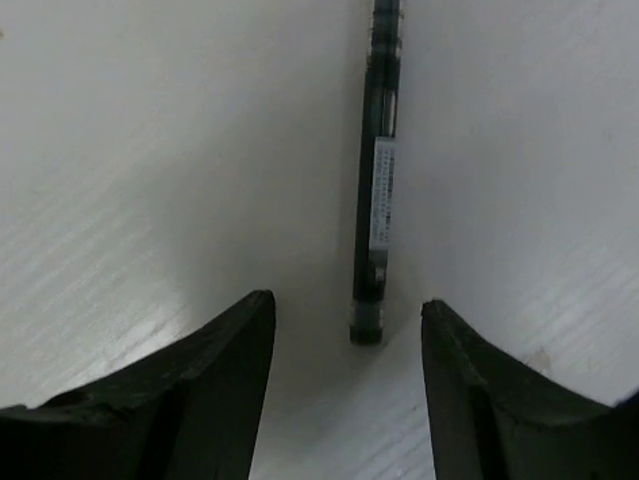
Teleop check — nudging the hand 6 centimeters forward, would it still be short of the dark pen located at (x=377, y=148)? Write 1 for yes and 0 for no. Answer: 0
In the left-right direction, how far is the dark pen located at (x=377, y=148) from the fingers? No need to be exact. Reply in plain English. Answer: It's 1 centimeter to the right.
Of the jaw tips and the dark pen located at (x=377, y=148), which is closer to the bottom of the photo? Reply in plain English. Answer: The jaw tips are closer to the bottom edge than the dark pen located at (x=377, y=148).
